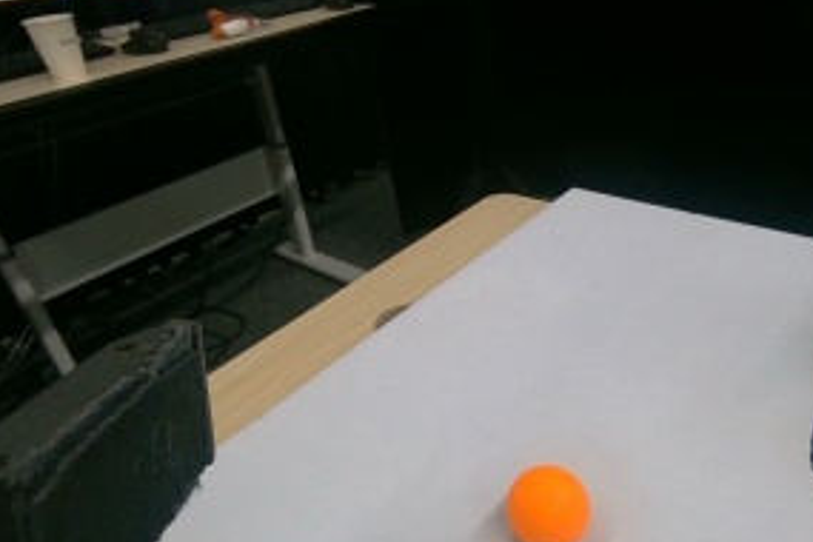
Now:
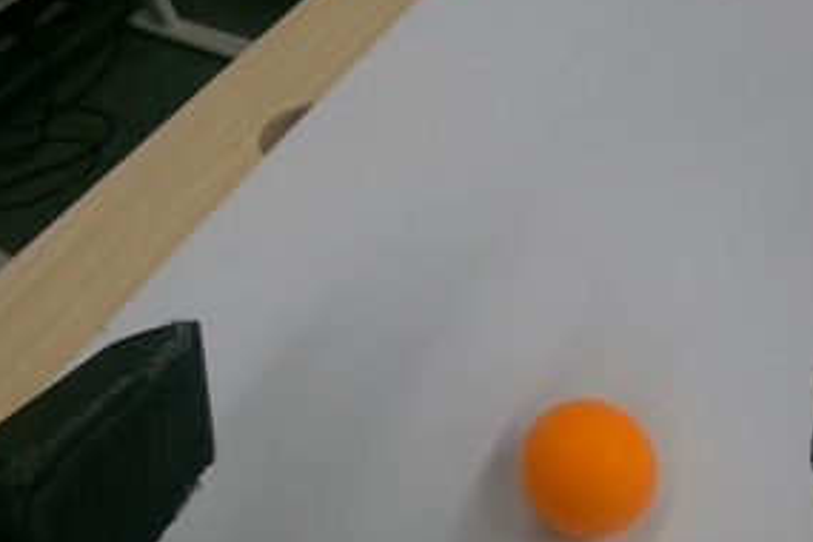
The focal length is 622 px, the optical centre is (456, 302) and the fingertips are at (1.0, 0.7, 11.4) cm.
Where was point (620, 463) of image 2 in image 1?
[564, 500]
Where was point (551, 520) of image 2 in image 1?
[518, 532]
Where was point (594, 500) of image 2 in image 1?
[545, 518]
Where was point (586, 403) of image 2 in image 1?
[549, 467]
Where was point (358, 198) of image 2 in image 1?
[432, 359]
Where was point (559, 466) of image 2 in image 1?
[525, 498]
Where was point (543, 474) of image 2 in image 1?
[515, 503]
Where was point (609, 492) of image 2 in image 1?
[555, 515]
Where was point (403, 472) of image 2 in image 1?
[429, 516]
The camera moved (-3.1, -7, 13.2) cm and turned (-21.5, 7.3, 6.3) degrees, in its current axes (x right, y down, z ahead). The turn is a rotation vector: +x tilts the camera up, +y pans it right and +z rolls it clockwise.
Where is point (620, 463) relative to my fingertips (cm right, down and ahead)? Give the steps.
In image 1: (564, 500)
Lens distortion: small
Corrected for the turn = (564, 500) rotated by (21.5, -7.3, -6.3) degrees = (487, 251)
Parallax in y = 251 - 463 = -212 px
Pixels from centre = 251 - 302 = -51 px
Depth = (focal length × move down - pixels from centre × move ahead) / parallax = (622 × (-7) - (-51) × 13.2) / (-212) = (-4354 - (-673.2)) / (-212) = -3680.8 / (-212) = 17.4 cm
Right of the camera = (x - centre x) × depth / focal length = (620 - 456) × 17.4 / 622 = 4.6 cm
Down from the camera = (y - centre y) × depth / focal length = (463 - 302) × 17.4 / 622 = 4.5 cm
From the fingertips = (right, down, depth) - fingertips = (4.6, 4.5, 17.4) - (1.0, 0.7, 11.4) = (3.6, 3.8, 6.0) cm
Between the fingers? no
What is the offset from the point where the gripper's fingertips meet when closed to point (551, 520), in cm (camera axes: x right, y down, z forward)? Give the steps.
In image 1: (518, 532)
Lens distortion: small
Corrected for the turn = (518, 532) rotated by (21.5, -7.3, -6.3) degrees = (447, 285)
Parallax in y = 285 - 520 = -235 px
Pixels from centre = 285 - 302 = -17 px
Depth = (focal length × move down - pixels from centre × move ahead) / parallax = (622 × (-7) - (-17) × 13.2) / (-235) = (-4354 - (-224.4)) / (-235) = -4129.6 / (-235) = 17.6 cm
Right of the camera = (x - centre x) × depth / focal length = (551 - 456) × 17.6 / 622 = 2.7 cm
Down from the camera = (y - centre y) × depth / focal length = (520 - 302) × 17.6 / 622 = 6.2 cm
From the fingertips = (right, down, depth) - fingertips = (2.7, 6.2, 17.6) - (1.0, 0.7, 11.4) = (1.7, 5.5, 6.2) cm
Between the fingers? no
